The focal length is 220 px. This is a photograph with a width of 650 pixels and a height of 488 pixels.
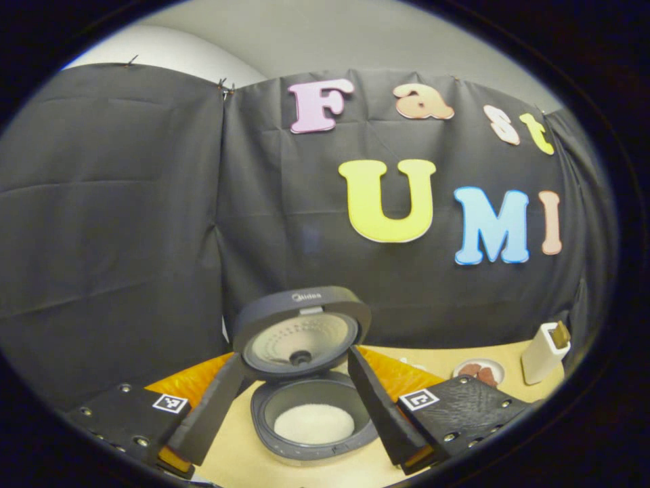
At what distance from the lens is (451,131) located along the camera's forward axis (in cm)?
66.4

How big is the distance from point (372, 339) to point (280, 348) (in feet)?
2.035

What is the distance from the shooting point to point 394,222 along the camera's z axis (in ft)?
2.504

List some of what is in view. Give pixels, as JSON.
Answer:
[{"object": "pale wooden tabletop", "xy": [326, 471]}, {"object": "white box", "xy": [544, 352]}, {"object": "rice cooker", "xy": [314, 417]}, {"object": "small plate", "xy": [479, 371]}]

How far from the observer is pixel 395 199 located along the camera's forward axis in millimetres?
758

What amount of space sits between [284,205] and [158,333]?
759 millimetres

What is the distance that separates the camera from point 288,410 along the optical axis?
34.3cm

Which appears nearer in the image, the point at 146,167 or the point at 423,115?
the point at 146,167

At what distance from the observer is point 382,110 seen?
28.01 inches

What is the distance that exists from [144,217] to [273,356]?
0.670 meters

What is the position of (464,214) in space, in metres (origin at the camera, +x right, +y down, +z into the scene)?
(0.549, -0.131, 0.707)

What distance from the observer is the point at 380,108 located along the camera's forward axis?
2.332 feet

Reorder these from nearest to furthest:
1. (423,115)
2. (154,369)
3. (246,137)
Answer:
(154,369) → (423,115) → (246,137)

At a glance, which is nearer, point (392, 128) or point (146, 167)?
point (146, 167)

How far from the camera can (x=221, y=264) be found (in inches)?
34.47

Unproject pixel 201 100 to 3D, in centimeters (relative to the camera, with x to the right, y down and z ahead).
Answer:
(-57.0, -82.5, 70.9)

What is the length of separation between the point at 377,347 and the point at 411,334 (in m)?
0.159

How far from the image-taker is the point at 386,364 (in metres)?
0.113
